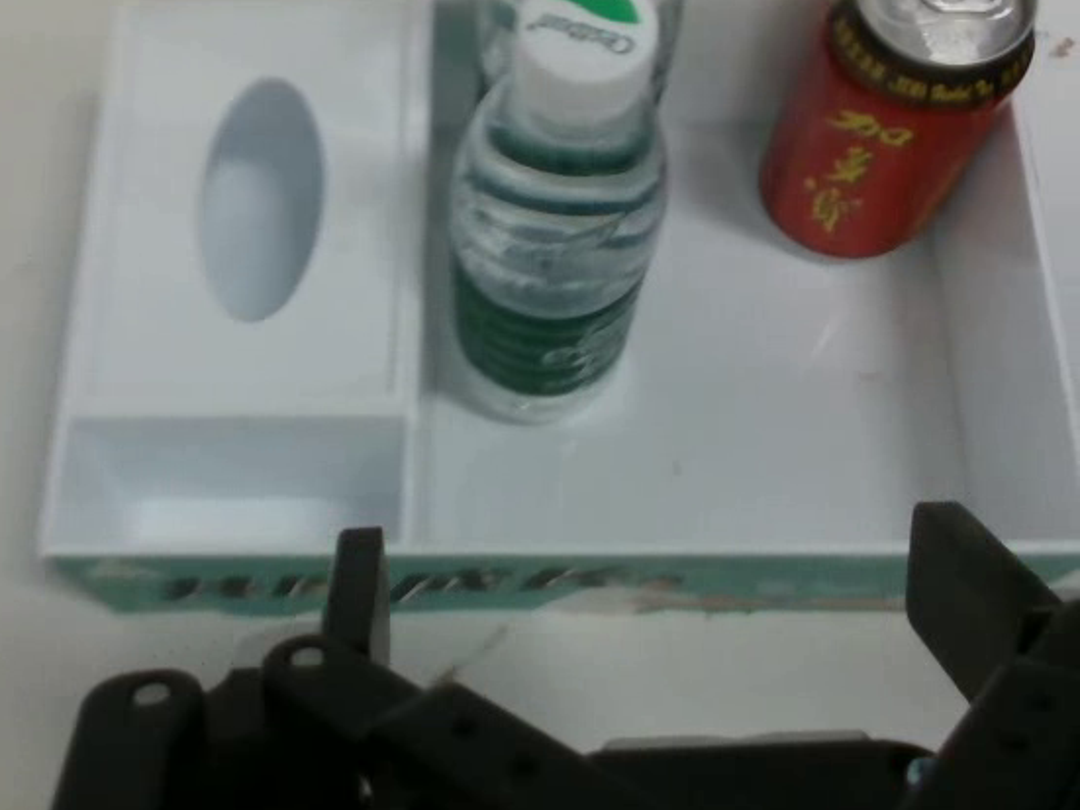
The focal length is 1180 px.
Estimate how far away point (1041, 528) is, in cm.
36.6
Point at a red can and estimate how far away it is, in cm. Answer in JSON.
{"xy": [894, 108], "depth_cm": 36.5}
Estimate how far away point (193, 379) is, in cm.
35.6
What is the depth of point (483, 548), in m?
0.34
